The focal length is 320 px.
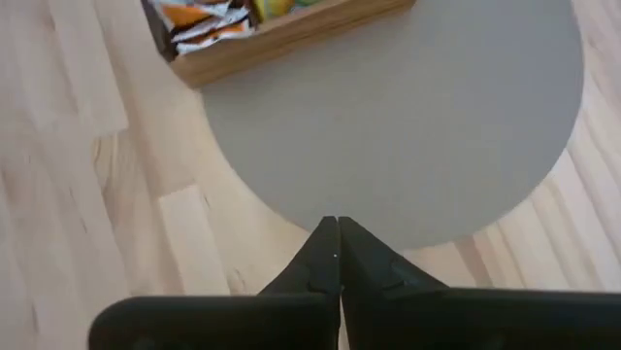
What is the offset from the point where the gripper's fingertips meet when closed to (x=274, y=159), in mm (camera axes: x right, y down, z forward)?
(-43, -35, 197)

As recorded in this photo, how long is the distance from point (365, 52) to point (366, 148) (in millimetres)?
97

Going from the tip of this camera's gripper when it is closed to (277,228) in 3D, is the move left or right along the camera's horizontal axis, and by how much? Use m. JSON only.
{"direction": "left", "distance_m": 0.040}

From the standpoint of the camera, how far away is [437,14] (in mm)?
316

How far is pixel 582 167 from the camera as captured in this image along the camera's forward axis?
29.6 cm

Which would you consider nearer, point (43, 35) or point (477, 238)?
point (477, 238)

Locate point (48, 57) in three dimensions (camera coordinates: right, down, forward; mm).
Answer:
(-273, -125, 327)

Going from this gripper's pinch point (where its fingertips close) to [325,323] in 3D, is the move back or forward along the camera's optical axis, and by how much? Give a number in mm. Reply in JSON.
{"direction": "back", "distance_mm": 73}

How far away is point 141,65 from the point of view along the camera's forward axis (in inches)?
12.69

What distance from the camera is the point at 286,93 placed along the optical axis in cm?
31.3

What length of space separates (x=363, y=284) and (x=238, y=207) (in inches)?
9.66

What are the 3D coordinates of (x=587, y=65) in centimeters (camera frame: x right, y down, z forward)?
(27.5, -10.9, 30.6)

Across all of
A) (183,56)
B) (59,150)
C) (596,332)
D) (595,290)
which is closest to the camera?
(596,332)

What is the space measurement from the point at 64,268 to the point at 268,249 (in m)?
0.200

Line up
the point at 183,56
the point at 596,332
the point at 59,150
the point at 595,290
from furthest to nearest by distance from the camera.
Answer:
the point at 59,150 → the point at 595,290 → the point at 183,56 → the point at 596,332

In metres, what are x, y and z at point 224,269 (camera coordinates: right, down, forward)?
(-0.079, 0.088, 0.297)

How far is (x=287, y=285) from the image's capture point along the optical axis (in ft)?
0.200

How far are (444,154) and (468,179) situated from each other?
32 mm

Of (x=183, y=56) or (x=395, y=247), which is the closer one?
(x=183, y=56)

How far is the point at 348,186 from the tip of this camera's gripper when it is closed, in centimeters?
19.4

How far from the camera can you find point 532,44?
0.309 m

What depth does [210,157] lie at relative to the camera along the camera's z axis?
0.309 metres

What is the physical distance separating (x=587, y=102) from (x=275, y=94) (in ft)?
0.999

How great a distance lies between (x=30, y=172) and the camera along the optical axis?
31.4 cm

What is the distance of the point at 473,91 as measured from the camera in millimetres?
306

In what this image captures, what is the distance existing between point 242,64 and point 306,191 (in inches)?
5.44

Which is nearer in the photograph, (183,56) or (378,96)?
(183,56)
